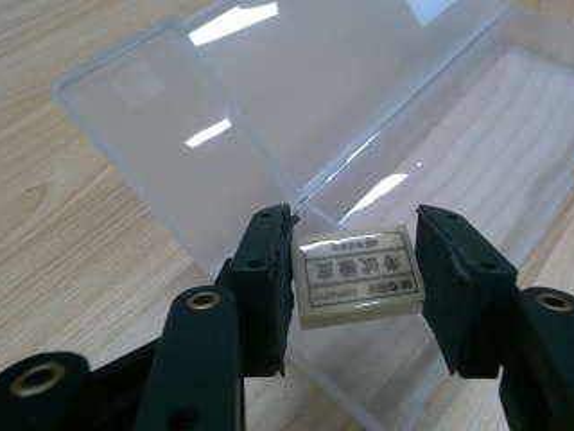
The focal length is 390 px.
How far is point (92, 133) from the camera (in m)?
0.11
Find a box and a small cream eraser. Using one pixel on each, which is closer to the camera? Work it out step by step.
Box: pixel (356, 110), depth ≈ 15.7 cm
Small cream eraser: pixel (359, 282), depth ≈ 9.0 cm
Compare the depths: 9.0 < 15.7
Closer to the camera: small cream eraser
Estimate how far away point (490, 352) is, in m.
0.08
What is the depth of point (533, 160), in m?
0.18
